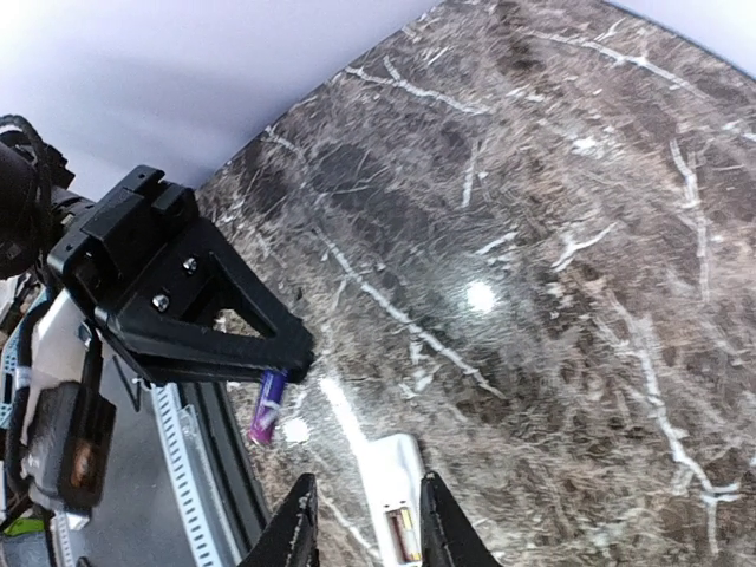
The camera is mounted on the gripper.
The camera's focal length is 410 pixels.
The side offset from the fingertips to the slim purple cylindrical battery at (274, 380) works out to 4 cm to the left.
